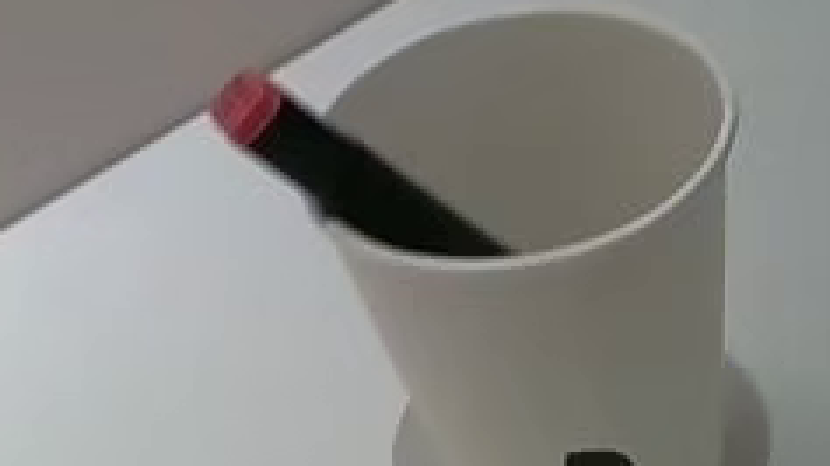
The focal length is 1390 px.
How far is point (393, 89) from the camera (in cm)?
31.1
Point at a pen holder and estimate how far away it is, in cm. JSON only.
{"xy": [579, 131], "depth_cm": 31.8}
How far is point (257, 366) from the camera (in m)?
0.410
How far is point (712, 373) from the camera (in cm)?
28.8
